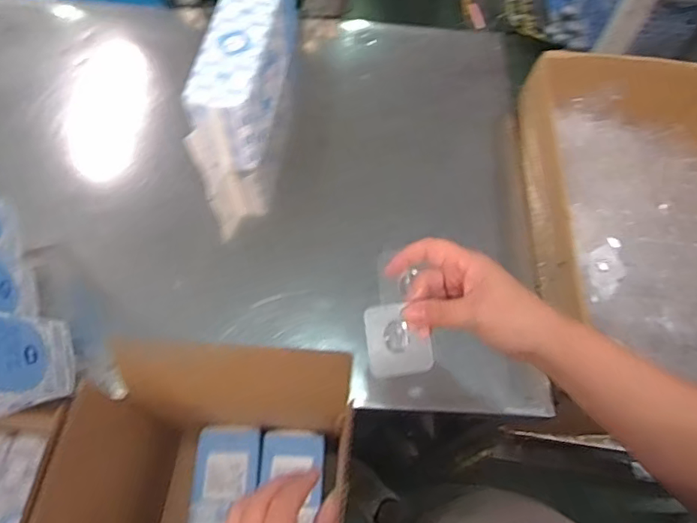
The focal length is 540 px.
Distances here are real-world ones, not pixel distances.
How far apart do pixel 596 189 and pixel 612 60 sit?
0.815ft

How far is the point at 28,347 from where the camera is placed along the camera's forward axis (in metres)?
0.618

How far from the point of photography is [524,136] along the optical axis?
0.896 m

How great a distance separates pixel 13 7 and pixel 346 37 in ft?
2.149

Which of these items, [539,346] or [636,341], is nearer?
[539,346]

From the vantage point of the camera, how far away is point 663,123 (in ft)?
3.064

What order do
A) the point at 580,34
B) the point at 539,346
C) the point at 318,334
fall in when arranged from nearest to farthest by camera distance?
1. the point at 539,346
2. the point at 318,334
3. the point at 580,34

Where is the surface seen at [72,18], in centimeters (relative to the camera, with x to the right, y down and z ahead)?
(-53.3, -47.3, 99.9)

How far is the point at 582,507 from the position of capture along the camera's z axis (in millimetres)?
1353

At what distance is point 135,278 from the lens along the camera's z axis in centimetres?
78.7

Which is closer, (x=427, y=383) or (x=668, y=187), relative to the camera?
(x=427, y=383)

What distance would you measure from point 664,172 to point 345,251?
2.047 feet

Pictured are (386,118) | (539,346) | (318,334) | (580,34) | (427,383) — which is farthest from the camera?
(580,34)

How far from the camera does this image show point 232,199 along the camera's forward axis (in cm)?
91.7

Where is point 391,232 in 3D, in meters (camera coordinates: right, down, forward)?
(0.070, -0.050, 0.846)

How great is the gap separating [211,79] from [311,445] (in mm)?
545

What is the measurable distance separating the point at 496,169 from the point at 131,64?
0.679 metres

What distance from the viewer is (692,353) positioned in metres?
0.797

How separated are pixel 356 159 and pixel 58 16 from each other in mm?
649

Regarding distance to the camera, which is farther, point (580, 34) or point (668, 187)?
point (580, 34)

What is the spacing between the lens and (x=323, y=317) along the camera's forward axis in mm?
816

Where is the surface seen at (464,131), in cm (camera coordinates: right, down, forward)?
(21.0, -23.7, 93.2)

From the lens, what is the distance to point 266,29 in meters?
0.777
